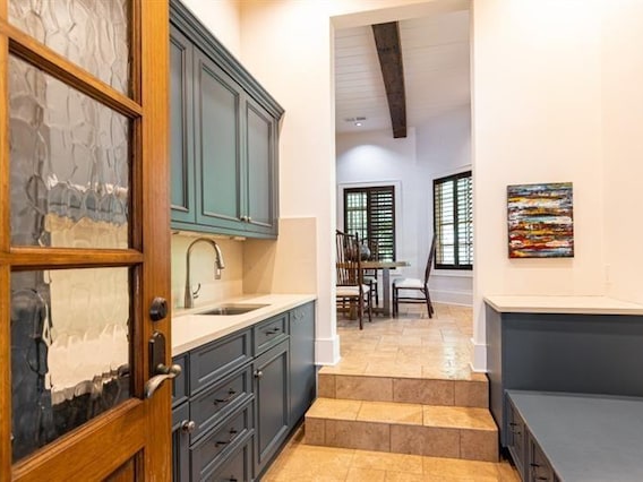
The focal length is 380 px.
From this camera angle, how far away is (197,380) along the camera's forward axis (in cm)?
148

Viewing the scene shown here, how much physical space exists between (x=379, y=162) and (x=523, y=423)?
5.48 m

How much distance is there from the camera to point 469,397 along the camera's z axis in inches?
101

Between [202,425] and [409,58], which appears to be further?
[409,58]

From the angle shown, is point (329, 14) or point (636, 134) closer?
point (636, 134)

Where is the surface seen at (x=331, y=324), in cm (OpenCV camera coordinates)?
(8, 66, 300)

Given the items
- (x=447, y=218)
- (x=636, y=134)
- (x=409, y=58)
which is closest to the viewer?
(x=636, y=134)

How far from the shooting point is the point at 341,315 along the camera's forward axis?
546cm

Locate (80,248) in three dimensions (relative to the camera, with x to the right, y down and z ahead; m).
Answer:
(-0.50, 0.02, 0.80)

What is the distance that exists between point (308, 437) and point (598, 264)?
2299mm

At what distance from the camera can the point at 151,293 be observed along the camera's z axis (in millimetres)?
954

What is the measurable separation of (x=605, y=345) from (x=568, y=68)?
1893 millimetres

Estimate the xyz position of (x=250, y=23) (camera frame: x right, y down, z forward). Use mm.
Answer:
(-594, -1836, 3195)

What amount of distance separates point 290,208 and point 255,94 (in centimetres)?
90

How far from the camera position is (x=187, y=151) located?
1901 millimetres

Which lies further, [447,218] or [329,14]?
[447,218]

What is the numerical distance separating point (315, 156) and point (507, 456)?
96.1 inches

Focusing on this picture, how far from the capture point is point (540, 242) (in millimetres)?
2622

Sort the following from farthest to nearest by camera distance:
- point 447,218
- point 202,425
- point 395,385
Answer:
point 447,218
point 395,385
point 202,425

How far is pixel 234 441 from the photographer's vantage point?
1.77m

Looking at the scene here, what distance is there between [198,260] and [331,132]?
1.46 metres

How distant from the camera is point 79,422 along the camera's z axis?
79cm

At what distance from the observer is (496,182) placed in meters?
2.71
